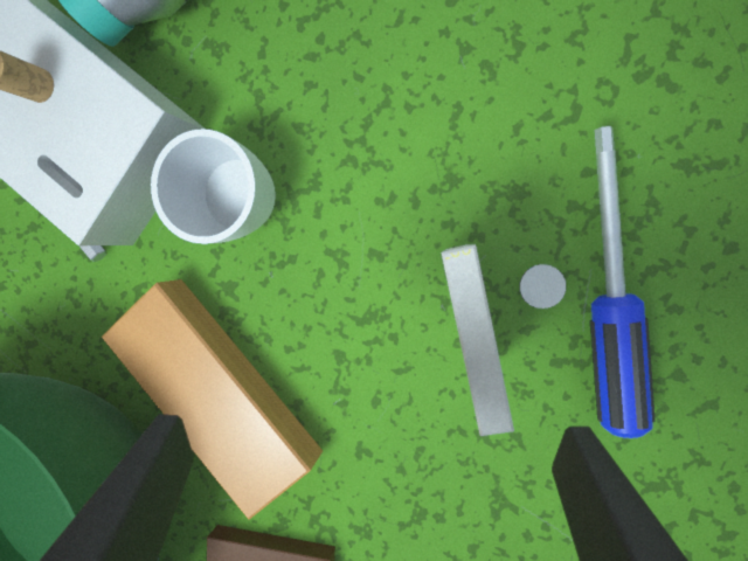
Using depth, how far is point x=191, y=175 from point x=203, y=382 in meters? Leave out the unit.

0.10

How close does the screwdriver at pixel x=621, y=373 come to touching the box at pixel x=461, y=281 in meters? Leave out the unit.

0.04

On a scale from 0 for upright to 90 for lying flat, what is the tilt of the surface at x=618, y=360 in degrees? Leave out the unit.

83

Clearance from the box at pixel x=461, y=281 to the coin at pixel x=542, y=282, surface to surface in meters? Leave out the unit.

0.02

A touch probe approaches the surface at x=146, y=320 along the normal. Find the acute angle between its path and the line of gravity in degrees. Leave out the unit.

0

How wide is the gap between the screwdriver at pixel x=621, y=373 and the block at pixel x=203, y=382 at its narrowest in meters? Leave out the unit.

0.13

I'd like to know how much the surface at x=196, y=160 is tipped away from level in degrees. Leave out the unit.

81

